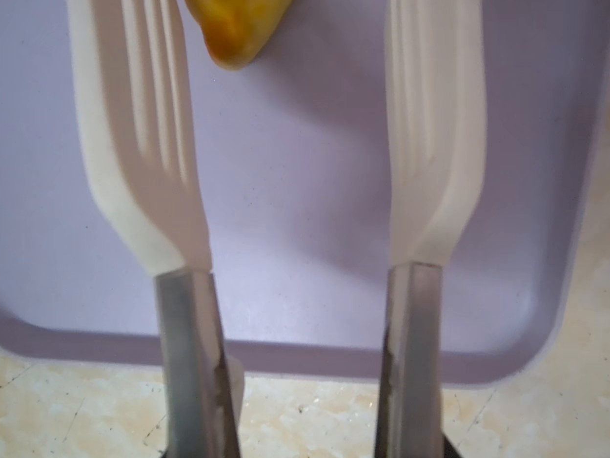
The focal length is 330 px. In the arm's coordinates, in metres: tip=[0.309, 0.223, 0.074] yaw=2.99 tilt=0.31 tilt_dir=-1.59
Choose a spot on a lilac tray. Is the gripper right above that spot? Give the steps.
Lilac tray: at (292, 144)
Where the gripper would land: (305, 315)
Gap right in the picture ~ -0.005 m
Gap up in the picture ~ 0.074 m
Picture right, in the arm's axes = (cos(yaw), sin(yaw)) = (cos(2.99), sin(2.99)) = (-0.989, 0.151)
Picture up, in the arm's axes = (-sin(yaw), cos(yaw)) = (-0.151, -0.989)
Move = gap right * picture right + gap up * picture up = -0.005 * (-0.989, 0.151) + 0.074 * (-0.151, -0.989) = (-0.006, -0.074) m
Target = tip + move = (0.309, 0.223) + (-0.006, -0.074) = (0.303, 0.149) m
Distance to move = sqrt((-0.006)**2 + (-0.074)**2) = 0.074 m
Lined up (within 0.02 m)? 0.074 >= 0.02, so no
